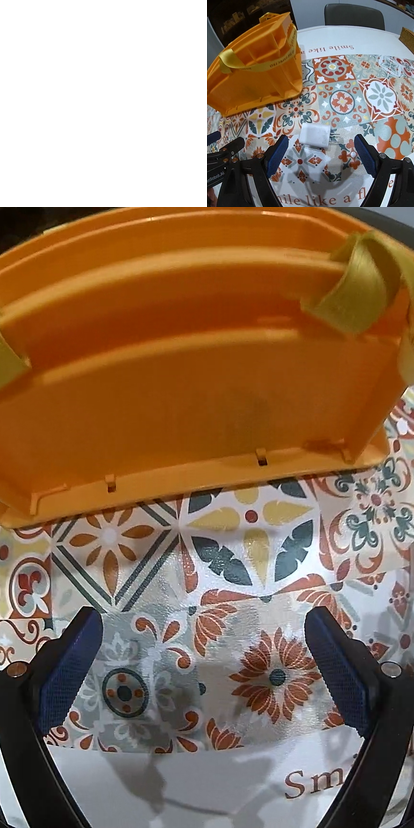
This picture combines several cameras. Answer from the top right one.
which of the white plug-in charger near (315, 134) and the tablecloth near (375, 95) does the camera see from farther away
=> tablecloth
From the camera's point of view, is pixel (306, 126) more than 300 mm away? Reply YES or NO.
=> NO
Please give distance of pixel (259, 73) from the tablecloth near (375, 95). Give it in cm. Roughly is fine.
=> 22
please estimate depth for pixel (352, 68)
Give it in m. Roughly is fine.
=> 0.22
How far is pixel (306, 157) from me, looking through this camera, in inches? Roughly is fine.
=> 6
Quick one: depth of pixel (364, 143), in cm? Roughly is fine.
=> 8
